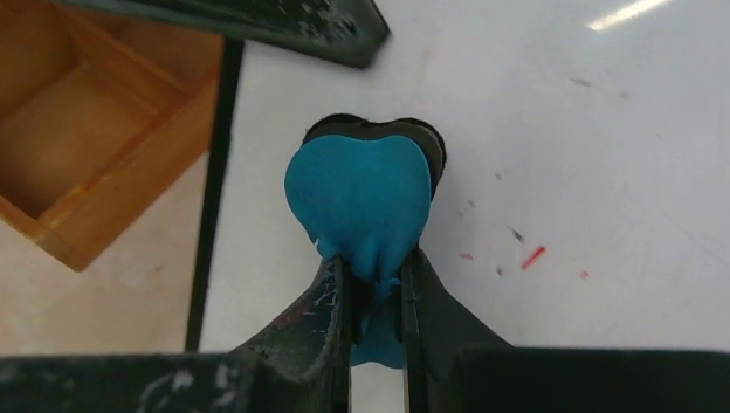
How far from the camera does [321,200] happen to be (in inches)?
4.62

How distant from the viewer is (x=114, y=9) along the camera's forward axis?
0.107m

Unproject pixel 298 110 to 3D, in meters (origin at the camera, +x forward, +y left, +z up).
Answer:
(0.135, 0.017, 0.026)

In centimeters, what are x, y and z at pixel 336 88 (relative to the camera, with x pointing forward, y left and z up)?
(13.1, 0.7, 3.1)

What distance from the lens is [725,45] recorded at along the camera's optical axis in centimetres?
10.8

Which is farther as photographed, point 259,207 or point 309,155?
point 259,207

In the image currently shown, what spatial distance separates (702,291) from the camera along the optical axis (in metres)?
0.135

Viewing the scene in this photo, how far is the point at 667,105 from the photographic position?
0.118 metres

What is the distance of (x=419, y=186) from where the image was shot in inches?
4.45

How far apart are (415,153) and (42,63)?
9.44 inches

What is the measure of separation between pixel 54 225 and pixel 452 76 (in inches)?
6.62

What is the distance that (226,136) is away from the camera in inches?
5.59

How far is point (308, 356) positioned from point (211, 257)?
0.100m

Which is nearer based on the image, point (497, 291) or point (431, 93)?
point (431, 93)

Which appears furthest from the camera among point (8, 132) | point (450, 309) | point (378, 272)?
point (8, 132)

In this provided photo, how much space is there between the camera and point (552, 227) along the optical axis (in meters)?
0.138

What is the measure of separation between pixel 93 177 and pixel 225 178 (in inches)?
3.75
